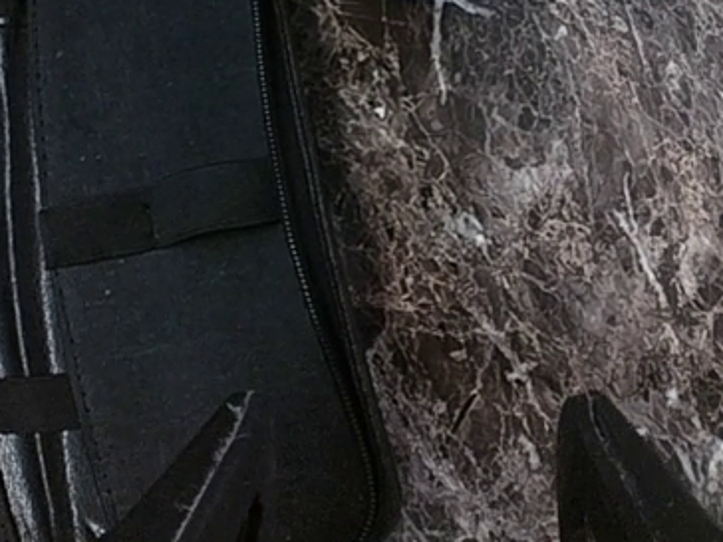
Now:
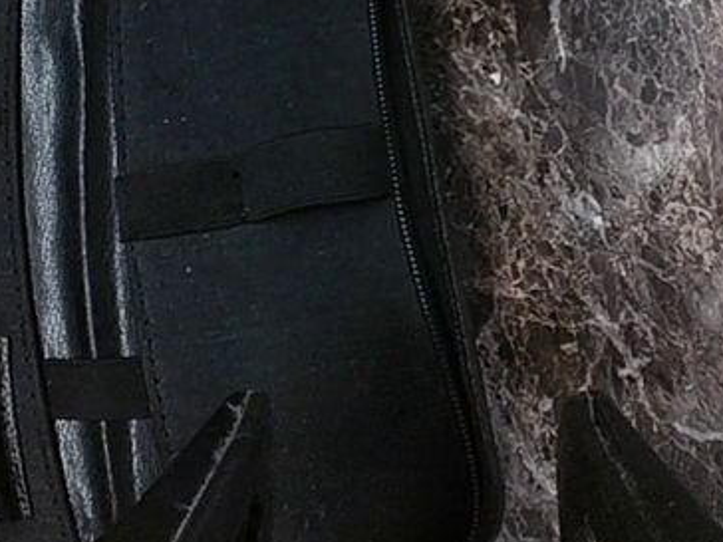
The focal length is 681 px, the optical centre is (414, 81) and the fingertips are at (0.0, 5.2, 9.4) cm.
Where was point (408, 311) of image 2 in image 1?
[301, 323]
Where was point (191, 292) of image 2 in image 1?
[111, 312]
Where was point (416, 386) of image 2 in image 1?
[313, 392]
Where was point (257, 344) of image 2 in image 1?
[171, 357]
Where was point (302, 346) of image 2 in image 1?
[211, 358]
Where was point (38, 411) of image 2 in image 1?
out of view
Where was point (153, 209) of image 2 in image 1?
[74, 238]
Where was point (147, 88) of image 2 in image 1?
[65, 129]
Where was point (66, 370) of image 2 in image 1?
[2, 388]
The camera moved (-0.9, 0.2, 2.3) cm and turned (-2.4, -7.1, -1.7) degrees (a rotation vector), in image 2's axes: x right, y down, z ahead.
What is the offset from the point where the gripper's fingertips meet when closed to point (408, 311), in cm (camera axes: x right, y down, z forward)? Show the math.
In image 1: (301, 323)
Lens distortion: too large to triangulate
Estimated depth ≈ 16.4 cm
Right of the camera ≈ -0.2 cm
Down from the camera ≈ 5.8 cm
From the fingertips = (right, down, depth) - fingertips = (-0.2, 5.8, 16.4) - (0.0, 5.2, 9.4) = (-0.2, 0.6, 7.0) cm
Is that point where the fingertips would close? no
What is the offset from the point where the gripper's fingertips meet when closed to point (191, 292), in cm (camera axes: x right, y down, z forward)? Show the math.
In image 1: (111, 312)
Lens distortion: too large to triangulate
Estimated depth ≈ 16.8 cm
Right of the camera ≈ -5.9 cm
Down from the camera ≈ 5.6 cm
From the fingertips = (right, down, depth) - fingertips = (-5.9, 5.6, 16.8) - (0.0, 5.2, 9.4) = (-5.9, 0.4, 7.4) cm
Is that point where the fingertips would close? no
